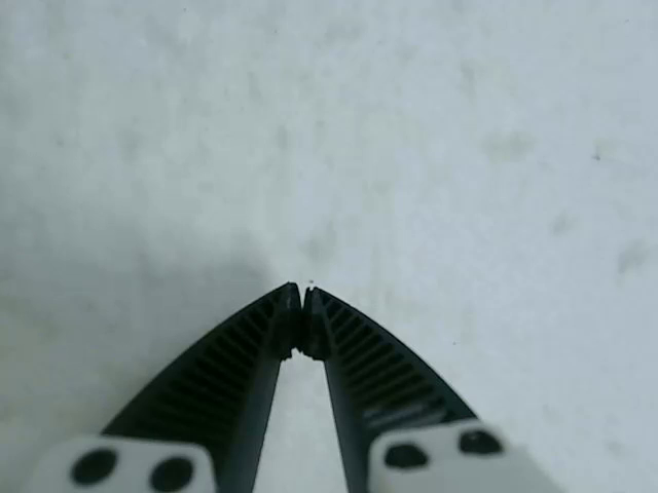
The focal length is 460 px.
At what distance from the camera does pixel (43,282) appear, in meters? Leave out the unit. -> 0.120
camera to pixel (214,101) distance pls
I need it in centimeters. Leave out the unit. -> 13.6
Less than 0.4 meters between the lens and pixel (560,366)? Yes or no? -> yes
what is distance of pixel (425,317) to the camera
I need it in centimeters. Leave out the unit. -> 15.2
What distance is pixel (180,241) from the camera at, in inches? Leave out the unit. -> 5.2
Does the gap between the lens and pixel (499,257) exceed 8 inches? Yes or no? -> no
